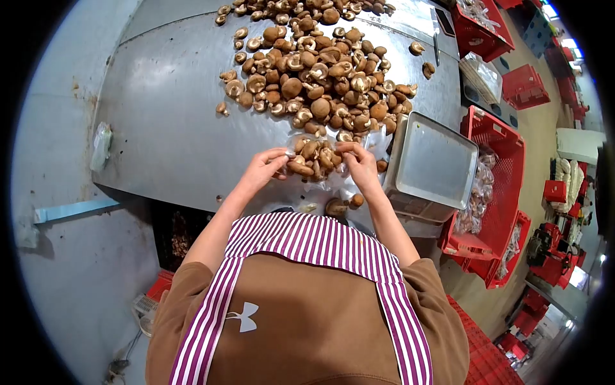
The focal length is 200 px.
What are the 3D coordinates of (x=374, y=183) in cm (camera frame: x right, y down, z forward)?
(13.7, -1.8, 41.6)

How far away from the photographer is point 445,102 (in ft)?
1.912

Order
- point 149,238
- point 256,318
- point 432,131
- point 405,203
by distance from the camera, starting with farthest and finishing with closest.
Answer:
point 149,238, point 405,203, point 432,131, point 256,318

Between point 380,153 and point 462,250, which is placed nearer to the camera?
point 380,153

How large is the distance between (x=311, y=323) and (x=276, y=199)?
0.471 metres

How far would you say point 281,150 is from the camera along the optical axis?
428 mm

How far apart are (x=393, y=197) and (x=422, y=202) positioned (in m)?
0.105

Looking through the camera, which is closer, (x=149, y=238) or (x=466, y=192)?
(x=466, y=192)

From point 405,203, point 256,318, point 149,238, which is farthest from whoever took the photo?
point 149,238

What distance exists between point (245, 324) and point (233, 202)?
0.878 ft

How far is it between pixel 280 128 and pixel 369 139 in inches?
10.66

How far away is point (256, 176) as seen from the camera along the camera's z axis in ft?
1.312

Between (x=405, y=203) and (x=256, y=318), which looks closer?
(x=256, y=318)

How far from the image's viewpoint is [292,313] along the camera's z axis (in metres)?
0.180

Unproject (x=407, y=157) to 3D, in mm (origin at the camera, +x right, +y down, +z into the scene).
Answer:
(271, -99, 505)

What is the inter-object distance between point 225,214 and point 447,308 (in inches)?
16.44

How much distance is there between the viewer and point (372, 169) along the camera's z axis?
1.374ft

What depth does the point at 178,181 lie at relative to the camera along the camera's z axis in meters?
0.612

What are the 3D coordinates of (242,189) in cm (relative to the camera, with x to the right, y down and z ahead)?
(-14.4, -0.6, 39.2)

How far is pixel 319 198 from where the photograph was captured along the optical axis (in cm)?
64.2

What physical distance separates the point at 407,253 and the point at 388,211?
106 millimetres

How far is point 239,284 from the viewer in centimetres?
20.9

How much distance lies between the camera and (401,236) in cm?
39.5
